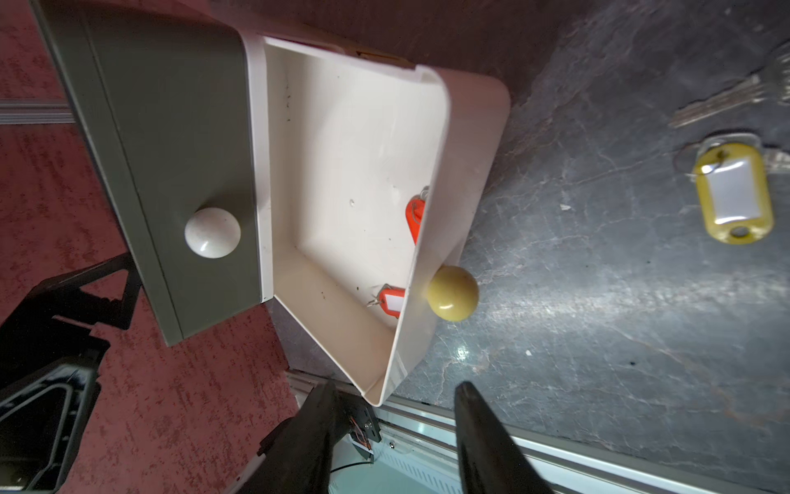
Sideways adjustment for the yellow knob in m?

Right: 0.033 m.

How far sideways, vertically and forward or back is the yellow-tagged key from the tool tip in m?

Right: 0.169 m, up: 0.046 m, forward: 0.078 m.

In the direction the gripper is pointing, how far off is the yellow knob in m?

Roughly 0.059 m.

